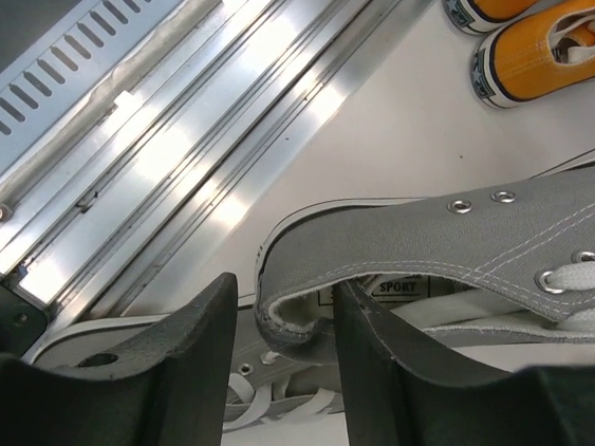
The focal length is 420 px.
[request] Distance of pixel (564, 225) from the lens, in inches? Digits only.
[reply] 5.4
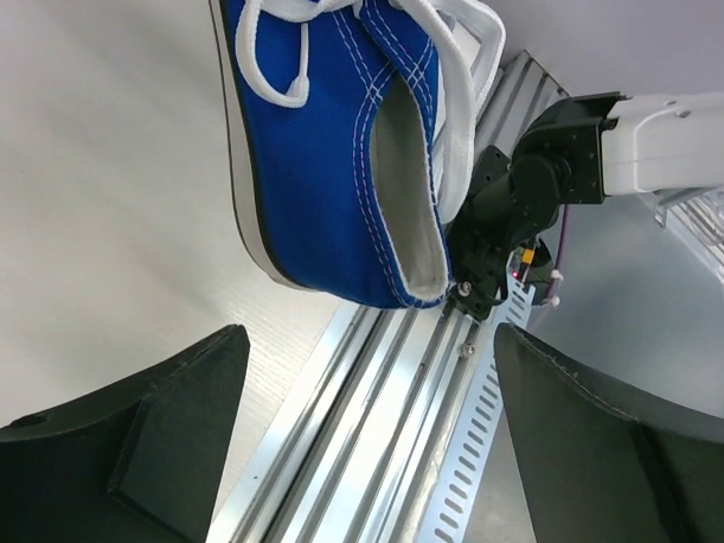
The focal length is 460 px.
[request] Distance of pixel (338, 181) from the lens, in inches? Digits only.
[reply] 5.8
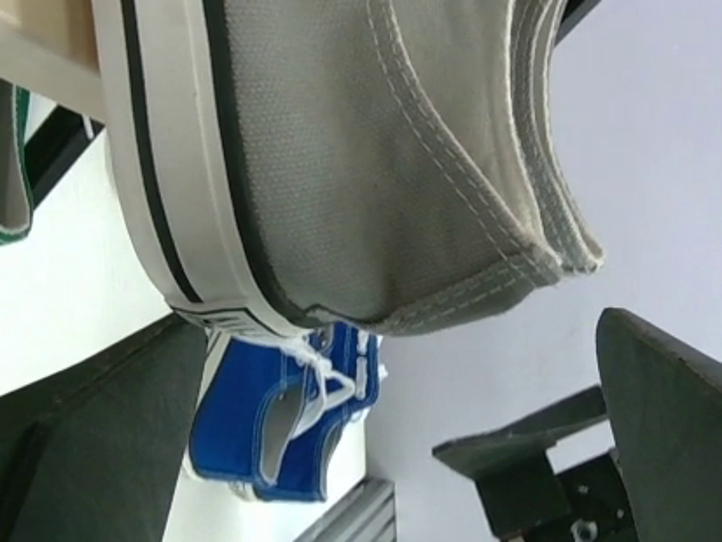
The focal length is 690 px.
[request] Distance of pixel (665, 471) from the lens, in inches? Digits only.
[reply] 4.3
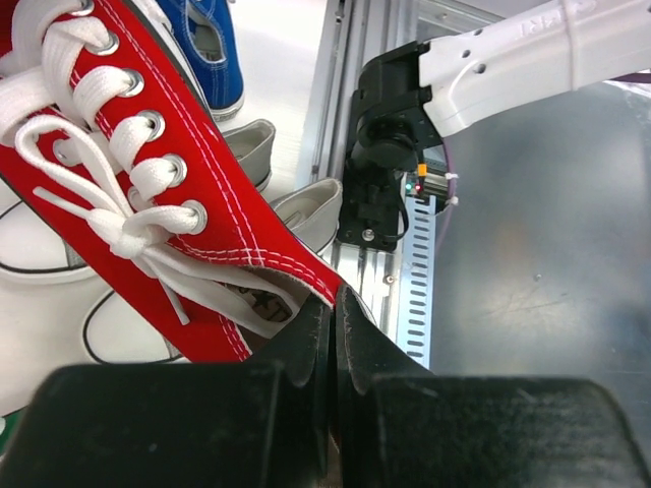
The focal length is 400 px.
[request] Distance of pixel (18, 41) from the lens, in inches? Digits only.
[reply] 5.0
